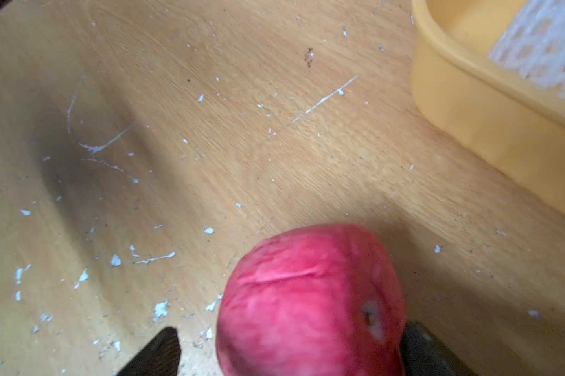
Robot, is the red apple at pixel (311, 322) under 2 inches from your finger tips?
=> Yes
